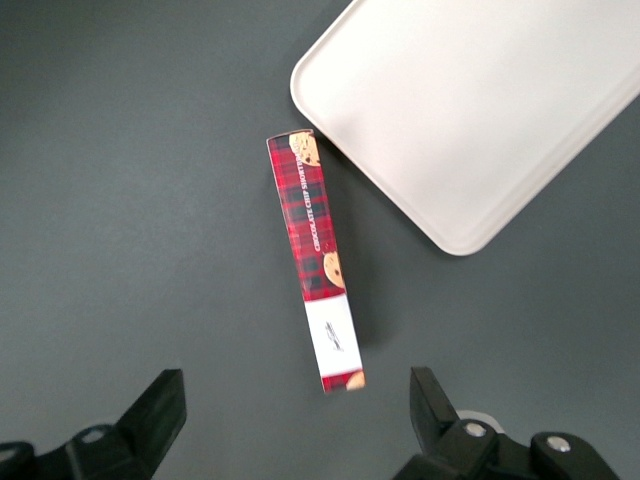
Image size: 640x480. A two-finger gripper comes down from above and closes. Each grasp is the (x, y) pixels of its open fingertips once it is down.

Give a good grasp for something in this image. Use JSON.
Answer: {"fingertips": [[288, 268], [349, 255]]}

